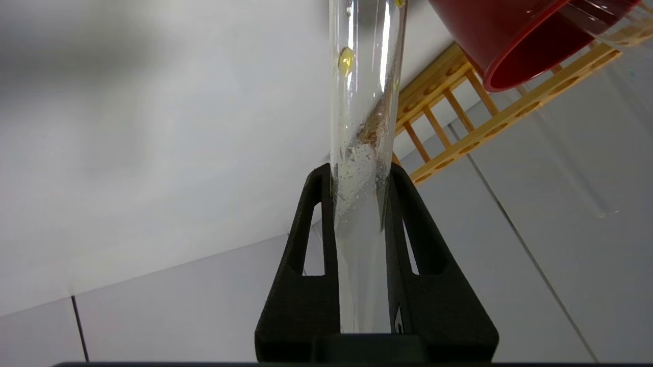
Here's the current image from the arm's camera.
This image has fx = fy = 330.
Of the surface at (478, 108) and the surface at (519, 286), the surface at (478, 108) is lower.
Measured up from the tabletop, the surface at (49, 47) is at 0.000 m.
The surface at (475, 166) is 0.090 m above the tabletop.
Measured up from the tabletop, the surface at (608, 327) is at 0.353 m.
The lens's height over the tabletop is 0.142 m.
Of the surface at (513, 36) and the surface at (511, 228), the surface at (511, 228) is higher.
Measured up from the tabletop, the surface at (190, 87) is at 0.000 m.
